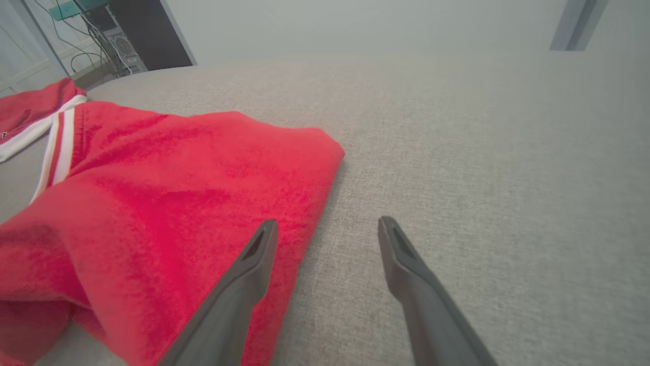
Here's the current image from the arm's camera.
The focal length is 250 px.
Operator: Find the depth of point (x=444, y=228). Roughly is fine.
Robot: The depth is 0.13 meters.
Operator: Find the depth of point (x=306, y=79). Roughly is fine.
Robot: The depth is 0.28 meters.
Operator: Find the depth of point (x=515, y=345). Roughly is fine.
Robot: The depth is 0.10 meters.
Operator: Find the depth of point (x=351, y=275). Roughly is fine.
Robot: The depth is 0.13 meters.
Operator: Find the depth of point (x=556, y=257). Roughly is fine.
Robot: The depth is 0.11 meters.
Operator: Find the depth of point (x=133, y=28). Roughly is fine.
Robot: The depth is 1.24 meters.
